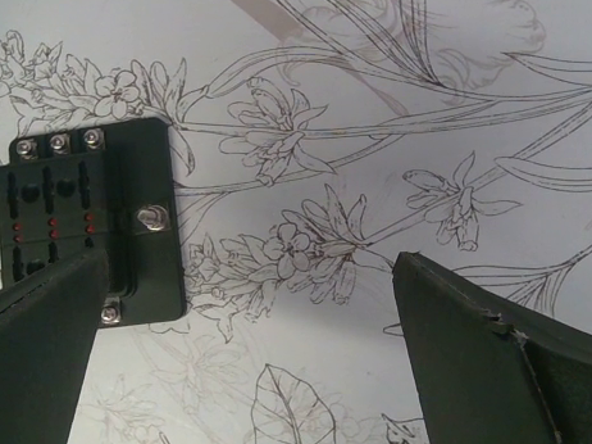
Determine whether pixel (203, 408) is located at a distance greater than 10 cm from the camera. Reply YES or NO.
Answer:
YES
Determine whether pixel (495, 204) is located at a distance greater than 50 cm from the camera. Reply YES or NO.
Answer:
NO
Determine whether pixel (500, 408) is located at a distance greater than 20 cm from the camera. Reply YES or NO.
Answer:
NO
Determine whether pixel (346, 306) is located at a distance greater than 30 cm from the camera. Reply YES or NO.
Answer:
NO
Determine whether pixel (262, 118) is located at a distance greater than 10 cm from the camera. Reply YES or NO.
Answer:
YES
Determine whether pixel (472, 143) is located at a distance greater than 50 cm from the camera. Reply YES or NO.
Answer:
NO
